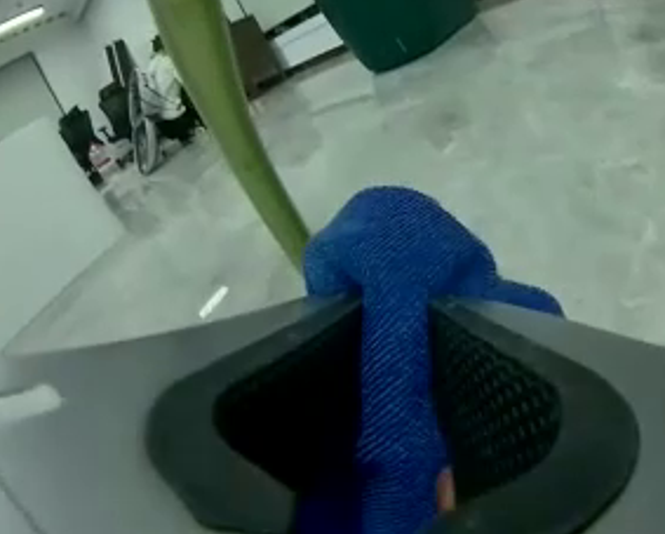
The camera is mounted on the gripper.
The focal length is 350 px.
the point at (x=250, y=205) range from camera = 0.951m
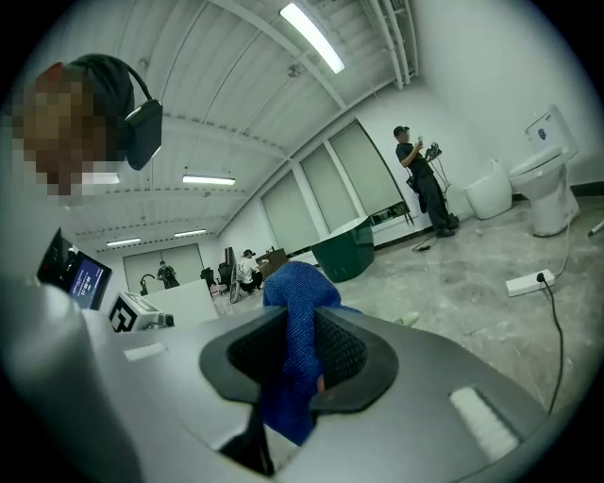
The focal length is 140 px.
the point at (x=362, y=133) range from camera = 2.306m
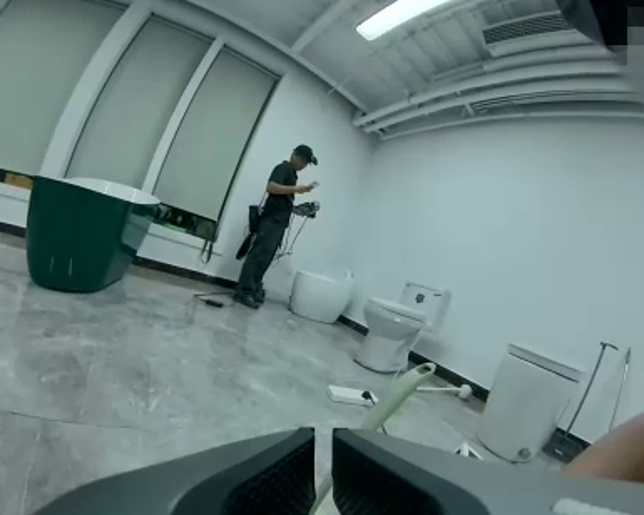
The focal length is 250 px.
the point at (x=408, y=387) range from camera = 0.254m
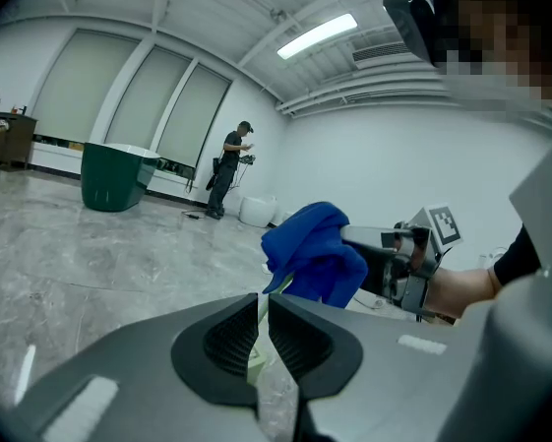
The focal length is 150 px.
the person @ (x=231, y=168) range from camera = 1.991m
